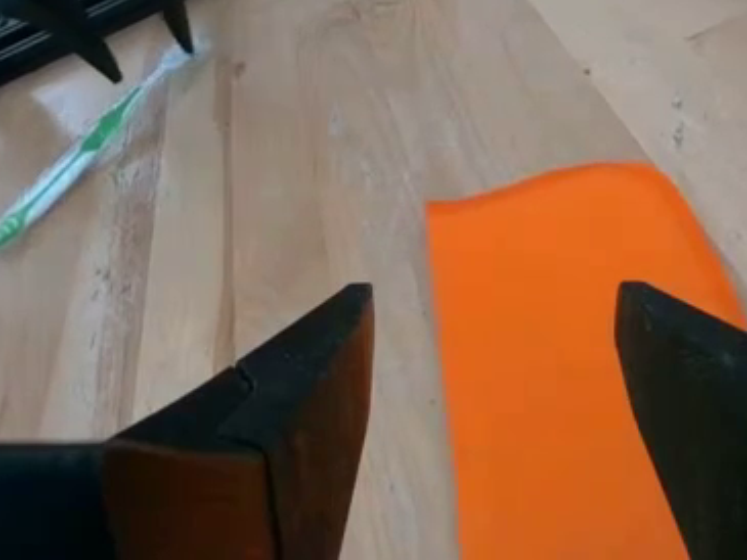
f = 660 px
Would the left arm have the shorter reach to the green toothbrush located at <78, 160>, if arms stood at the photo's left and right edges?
yes
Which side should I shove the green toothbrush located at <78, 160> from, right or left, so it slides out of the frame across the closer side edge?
right
